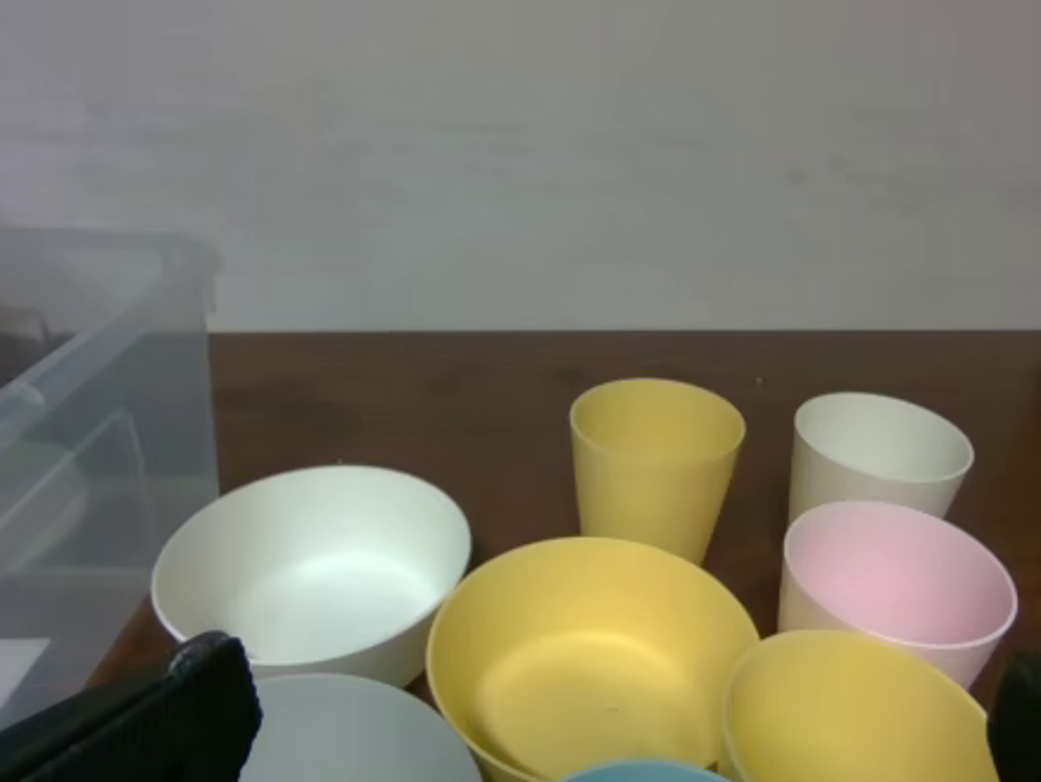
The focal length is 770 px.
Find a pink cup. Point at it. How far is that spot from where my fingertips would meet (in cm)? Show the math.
Where the fingertips would meet: at (609, 708), depth ≈ 9.5 cm
Pink cup: at (894, 578), depth ≈ 30.6 cm
Forward = object depth - fingertip depth = 30.6 - 9.5 = 21.1 cm
Right of the fingertips ≈ 11.3 cm
Down from the fingertips ≈ 2.7 cm
Total distance = √(forward² + right² + down²) = √(21.1² + 11.3² + 2.7²) = 24.1 cm
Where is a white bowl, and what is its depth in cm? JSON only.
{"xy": [314, 566], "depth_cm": 35.6}
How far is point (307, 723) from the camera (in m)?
0.253
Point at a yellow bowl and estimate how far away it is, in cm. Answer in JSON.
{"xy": [588, 640], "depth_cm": 33.4}
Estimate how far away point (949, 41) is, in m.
0.572
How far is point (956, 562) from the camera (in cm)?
28.5
